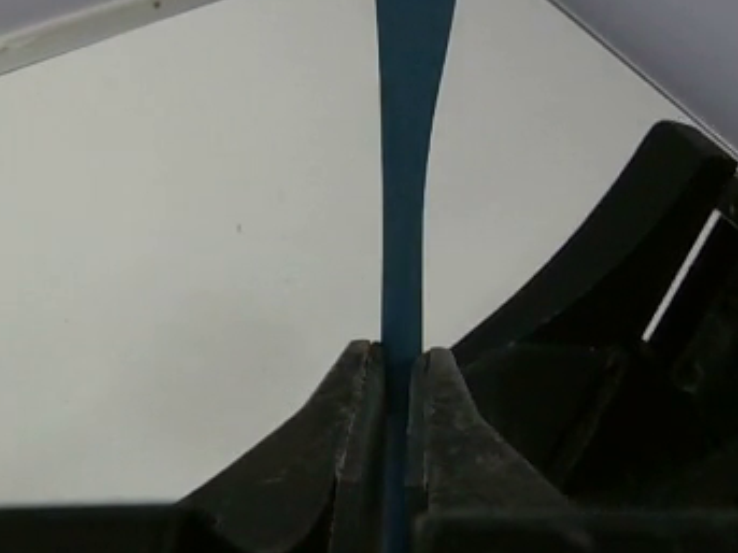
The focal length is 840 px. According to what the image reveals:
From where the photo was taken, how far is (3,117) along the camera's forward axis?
0.578m

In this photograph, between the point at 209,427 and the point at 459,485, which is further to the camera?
the point at 209,427

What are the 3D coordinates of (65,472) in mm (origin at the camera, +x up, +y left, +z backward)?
(-102, 158, -454)

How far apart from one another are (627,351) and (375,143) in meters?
0.490

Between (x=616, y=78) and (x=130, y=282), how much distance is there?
513mm

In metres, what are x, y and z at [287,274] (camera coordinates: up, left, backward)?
(0.002, 0.053, -0.564)

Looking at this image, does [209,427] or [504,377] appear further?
[209,427]

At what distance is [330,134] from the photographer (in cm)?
65.1

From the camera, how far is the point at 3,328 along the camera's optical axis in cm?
49.1

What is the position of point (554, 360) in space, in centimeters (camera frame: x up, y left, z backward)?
(-1.8, -4.1, -18.3)

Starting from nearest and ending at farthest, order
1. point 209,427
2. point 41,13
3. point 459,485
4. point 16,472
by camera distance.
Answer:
point 459,485 < point 16,472 < point 209,427 < point 41,13

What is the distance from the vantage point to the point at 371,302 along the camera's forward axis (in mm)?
569

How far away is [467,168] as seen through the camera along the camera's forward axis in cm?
67.1

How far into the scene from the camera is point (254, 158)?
617 millimetres

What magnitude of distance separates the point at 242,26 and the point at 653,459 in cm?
59.3

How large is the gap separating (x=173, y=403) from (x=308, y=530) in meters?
0.437

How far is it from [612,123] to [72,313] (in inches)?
19.58

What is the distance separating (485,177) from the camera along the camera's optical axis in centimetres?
67.1

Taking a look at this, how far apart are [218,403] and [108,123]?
8.90 inches

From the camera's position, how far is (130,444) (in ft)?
1.545

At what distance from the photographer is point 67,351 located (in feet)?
1.617

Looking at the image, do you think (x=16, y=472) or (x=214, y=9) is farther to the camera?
(x=214, y=9)

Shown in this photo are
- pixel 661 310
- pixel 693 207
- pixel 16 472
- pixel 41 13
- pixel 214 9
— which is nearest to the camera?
pixel 693 207
